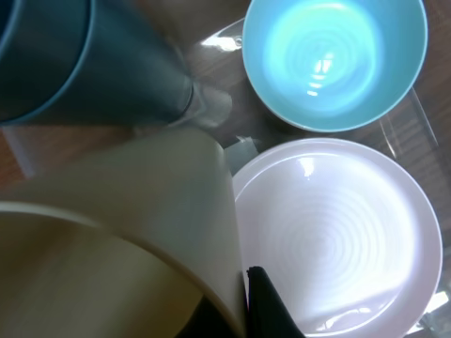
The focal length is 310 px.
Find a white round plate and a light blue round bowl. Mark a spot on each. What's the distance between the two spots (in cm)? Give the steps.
White round plate: at (337, 245), depth ≈ 25.9 cm
Light blue round bowl: at (333, 56), depth ≈ 23.8 cm
Gap in the image plane ≈ 15.3 cm
Depth gap = 25.9 - 23.8 = 2.1 cm
Total distance = √(gap in the image plane² + depth gap²) = √(15.3² + 2.1²) = 15.4 cm
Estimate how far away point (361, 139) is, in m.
0.273
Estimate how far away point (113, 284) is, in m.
0.124
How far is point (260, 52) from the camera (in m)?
0.225
